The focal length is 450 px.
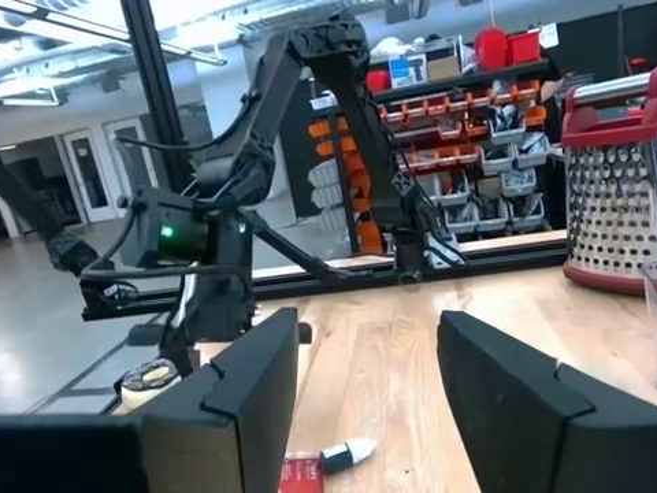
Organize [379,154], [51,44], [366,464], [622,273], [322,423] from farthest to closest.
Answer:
[51,44] → [379,154] → [622,273] → [322,423] → [366,464]

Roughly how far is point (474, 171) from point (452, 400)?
7.554 ft

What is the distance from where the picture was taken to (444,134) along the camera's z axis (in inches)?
87.32

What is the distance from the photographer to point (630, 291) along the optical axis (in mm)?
534

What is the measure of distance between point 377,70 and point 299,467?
222.8cm

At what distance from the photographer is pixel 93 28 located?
4.43m

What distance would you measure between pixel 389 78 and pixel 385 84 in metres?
0.03

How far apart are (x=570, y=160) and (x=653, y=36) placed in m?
4.34

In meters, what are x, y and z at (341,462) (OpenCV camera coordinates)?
(0.011, 0.176, 0.358)

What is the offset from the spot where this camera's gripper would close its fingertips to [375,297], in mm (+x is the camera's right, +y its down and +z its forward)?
(65, 62, 592)

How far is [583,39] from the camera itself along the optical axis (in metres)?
3.85

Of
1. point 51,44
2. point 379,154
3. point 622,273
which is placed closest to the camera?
point 622,273

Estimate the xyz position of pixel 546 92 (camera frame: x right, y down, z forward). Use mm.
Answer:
(1040, -733, 2110)

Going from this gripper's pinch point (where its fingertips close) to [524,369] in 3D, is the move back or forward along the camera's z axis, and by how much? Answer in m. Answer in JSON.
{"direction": "back", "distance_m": 0.037}

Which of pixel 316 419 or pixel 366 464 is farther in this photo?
pixel 316 419

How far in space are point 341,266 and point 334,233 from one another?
2341mm

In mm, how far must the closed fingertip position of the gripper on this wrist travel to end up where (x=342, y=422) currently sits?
347

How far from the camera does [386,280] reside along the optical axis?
0.74 meters

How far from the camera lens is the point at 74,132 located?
16.664 feet

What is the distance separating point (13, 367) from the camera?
276.4cm

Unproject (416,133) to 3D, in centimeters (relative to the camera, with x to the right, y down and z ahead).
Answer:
(45.3, -57.8, 227.9)

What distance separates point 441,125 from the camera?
2219 mm

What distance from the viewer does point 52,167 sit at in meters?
5.10

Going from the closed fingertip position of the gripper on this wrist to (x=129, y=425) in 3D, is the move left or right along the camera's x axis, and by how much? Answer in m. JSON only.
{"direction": "left", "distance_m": 0.025}

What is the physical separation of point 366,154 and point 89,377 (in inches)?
96.01

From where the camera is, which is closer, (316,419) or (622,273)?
(316,419)
